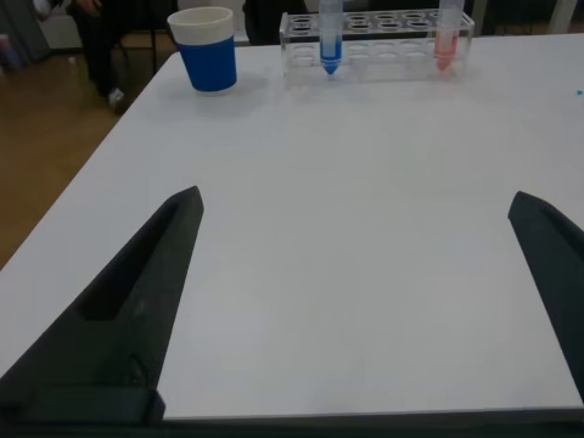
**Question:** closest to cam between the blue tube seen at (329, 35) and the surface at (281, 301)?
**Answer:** surface at (281, 301)

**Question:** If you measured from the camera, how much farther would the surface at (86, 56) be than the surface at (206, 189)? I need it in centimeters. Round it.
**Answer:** 168

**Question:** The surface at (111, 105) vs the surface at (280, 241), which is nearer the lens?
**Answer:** surface at (280, 241)

